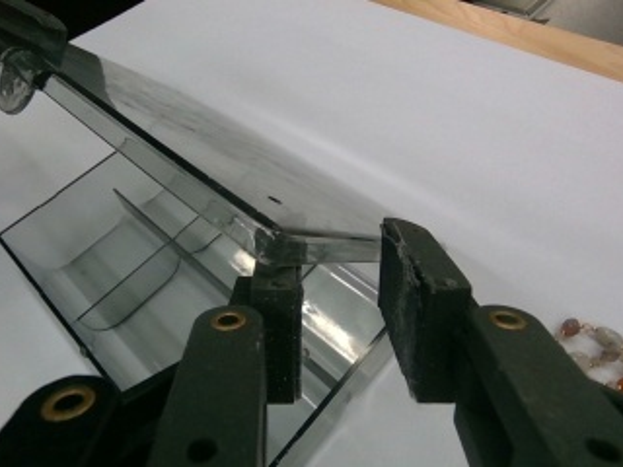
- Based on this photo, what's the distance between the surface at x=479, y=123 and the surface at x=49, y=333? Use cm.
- 29.1 cm
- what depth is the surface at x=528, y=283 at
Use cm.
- 21.4 cm
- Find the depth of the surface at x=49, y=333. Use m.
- 0.229 m
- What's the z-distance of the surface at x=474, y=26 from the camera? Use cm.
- 37.7 cm
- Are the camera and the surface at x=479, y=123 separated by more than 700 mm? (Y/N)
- N
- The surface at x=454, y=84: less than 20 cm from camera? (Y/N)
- N
